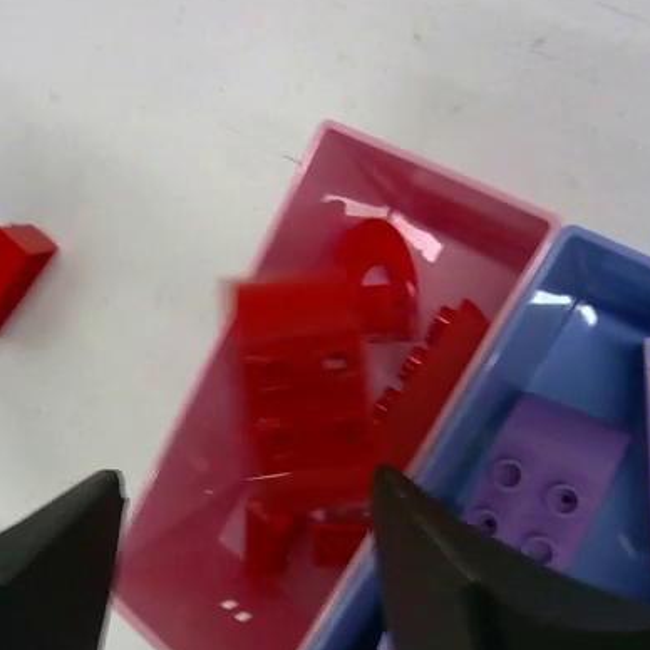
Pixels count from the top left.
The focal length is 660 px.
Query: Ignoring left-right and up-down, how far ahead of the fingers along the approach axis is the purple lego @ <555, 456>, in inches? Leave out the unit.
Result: 0.9
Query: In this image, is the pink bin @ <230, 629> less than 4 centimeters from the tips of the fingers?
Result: Nope
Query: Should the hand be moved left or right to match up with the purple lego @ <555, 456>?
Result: right
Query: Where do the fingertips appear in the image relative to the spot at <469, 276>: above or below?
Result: Below
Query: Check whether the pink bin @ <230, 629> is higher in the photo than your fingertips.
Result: Nope
